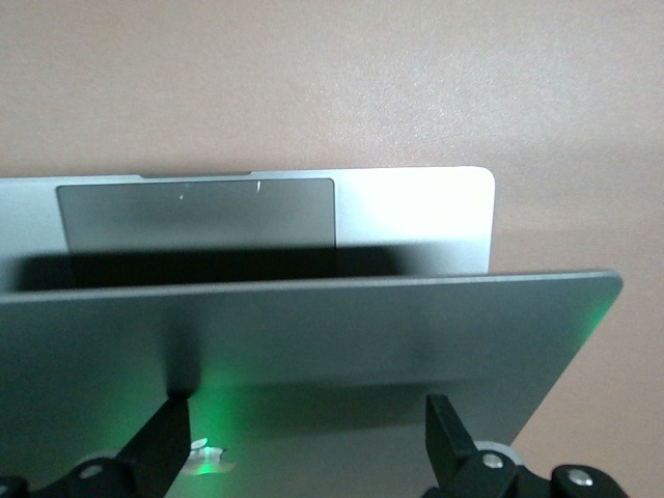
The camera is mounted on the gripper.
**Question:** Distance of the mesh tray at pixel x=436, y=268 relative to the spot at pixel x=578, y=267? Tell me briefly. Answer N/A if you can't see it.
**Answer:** N/A

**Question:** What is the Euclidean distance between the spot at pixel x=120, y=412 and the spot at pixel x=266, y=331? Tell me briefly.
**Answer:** Roughly 6.8cm.

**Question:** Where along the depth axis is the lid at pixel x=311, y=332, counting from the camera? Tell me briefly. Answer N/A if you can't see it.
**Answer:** Maybe 12.9cm.

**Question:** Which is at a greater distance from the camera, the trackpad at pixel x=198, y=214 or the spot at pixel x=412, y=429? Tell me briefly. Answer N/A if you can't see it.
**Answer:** The trackpad at pixel x=198, y=214 is further.

